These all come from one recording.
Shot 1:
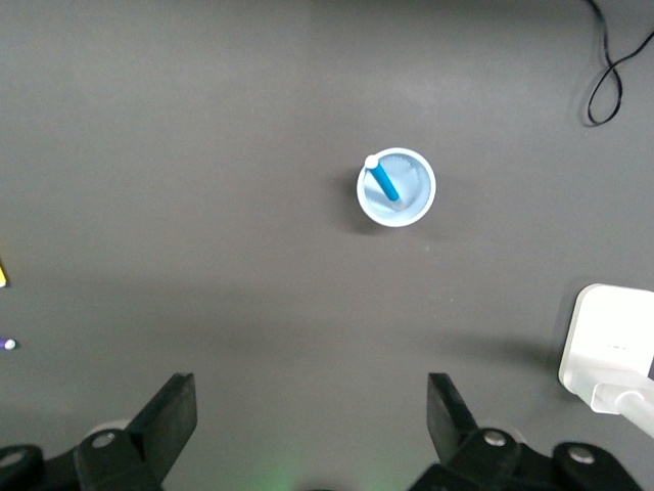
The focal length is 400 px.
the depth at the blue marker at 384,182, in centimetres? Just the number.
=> 47
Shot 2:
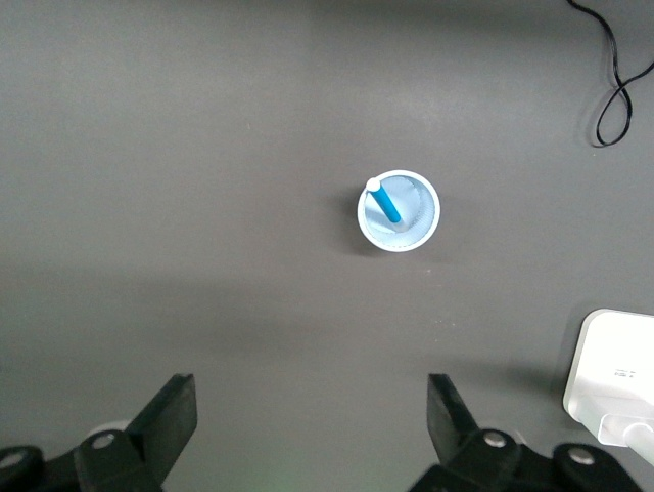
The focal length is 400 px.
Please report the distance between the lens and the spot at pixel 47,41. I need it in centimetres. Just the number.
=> 51
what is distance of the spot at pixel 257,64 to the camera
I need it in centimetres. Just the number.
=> 51
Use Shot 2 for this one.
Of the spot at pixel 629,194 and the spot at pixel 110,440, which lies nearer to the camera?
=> spot at pixel 110,440
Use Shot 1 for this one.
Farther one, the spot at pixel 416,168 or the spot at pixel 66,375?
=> spot at pixel 66,375
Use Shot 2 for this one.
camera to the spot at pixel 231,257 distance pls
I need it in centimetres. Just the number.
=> 55
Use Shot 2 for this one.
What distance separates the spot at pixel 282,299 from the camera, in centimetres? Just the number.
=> 56
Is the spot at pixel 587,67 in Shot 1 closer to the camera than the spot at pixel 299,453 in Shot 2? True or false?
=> true
